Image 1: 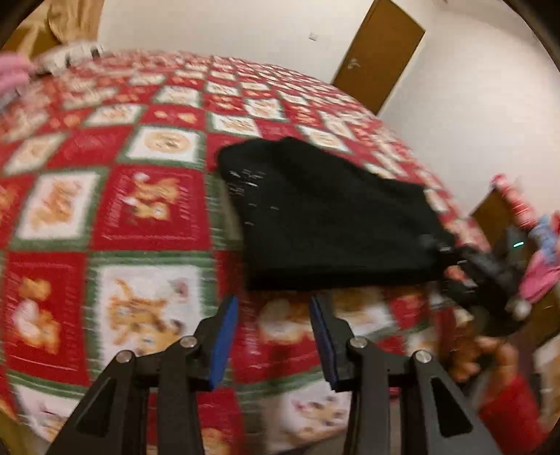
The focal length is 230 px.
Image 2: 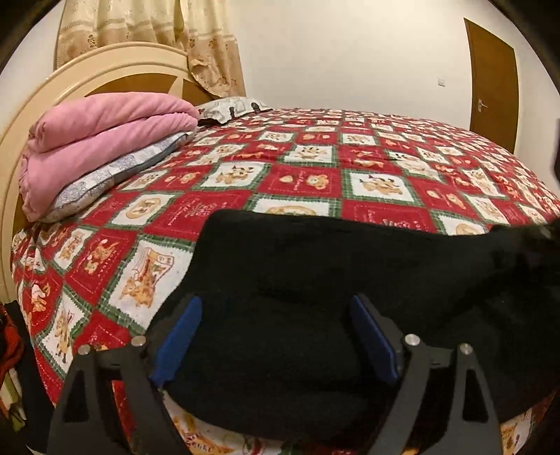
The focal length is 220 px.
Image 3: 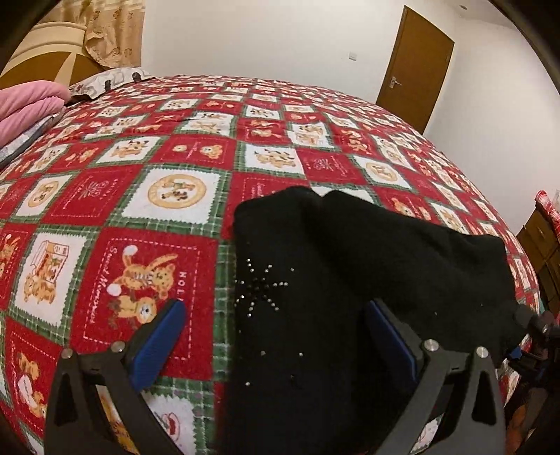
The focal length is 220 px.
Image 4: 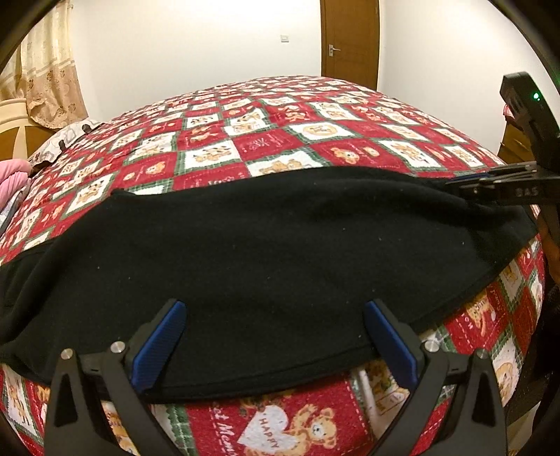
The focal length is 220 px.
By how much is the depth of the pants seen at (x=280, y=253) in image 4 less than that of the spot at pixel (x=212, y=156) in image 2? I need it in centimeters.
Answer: 28.9 cm
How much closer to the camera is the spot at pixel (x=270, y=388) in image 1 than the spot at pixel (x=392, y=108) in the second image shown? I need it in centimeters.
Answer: 148.9 cm
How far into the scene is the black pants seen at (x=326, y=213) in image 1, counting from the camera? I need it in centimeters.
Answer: roughly 17.8 cm
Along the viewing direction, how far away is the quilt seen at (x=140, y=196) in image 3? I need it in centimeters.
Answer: roughly 15.8 cm
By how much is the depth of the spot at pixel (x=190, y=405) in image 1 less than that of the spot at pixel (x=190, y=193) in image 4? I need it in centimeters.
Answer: 11.7 cm
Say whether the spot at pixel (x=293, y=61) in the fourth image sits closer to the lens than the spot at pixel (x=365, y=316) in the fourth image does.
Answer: no
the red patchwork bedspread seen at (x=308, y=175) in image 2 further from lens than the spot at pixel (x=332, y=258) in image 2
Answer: yes
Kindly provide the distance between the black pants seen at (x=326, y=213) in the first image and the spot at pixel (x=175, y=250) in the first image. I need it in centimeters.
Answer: roughly 11.9 cm
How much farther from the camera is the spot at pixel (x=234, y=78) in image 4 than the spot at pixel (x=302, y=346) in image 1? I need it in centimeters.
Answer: 156.1 cm
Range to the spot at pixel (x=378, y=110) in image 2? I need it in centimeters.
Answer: roughly 166.6 cm
